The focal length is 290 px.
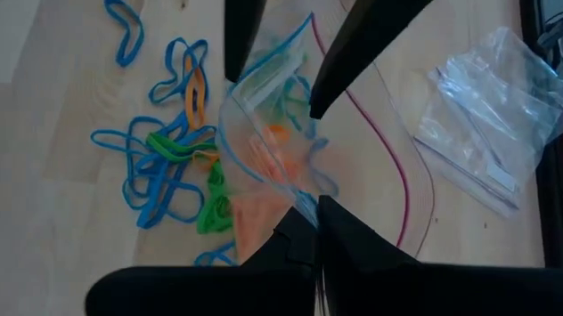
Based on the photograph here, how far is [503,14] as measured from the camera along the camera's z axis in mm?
431

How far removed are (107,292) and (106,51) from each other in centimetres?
30.9

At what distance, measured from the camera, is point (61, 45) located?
27.0 centimetres

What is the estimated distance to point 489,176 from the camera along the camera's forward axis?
35.9 centimetres

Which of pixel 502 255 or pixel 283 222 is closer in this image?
pixel 283 222

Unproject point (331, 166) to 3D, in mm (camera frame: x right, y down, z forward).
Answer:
(54, 10, 311)

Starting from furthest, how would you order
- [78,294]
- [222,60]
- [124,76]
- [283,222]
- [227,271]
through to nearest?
[222,60]
[124,76]
[78,294]
[283,222]
[227,271]

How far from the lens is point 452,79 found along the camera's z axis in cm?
37.8

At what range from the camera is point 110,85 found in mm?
273

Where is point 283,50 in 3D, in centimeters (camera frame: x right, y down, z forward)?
(0.3, -11.9, 32.0)

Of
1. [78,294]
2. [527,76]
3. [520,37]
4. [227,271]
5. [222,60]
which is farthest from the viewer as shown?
[520,37]

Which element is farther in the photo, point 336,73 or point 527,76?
point 527,76

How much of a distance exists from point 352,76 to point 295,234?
47 mm

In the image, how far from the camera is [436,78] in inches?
14.65

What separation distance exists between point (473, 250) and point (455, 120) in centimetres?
15.9

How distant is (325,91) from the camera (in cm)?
8.7

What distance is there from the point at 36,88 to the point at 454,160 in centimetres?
44.7

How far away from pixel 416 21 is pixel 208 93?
297 mm

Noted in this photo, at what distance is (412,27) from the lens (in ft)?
1.252

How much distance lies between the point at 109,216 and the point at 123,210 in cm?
1.2

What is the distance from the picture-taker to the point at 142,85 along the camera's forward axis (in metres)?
0.281

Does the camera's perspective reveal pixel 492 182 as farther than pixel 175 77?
Yes

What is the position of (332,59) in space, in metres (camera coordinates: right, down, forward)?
(0.015, -0.029, 0.084)
